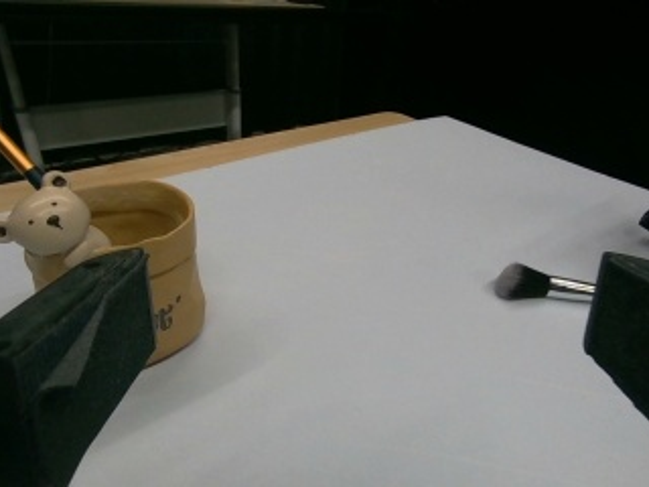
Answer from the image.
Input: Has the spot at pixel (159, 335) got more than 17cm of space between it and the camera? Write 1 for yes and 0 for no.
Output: 1
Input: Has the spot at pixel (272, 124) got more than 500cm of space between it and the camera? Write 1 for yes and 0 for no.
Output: 0
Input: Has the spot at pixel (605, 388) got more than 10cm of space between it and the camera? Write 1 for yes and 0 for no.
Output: 1
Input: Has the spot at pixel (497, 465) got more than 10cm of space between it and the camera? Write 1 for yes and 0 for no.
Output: 1
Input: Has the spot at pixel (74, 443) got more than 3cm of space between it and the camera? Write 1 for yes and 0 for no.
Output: 1
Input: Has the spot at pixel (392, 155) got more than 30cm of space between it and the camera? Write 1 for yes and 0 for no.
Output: 1
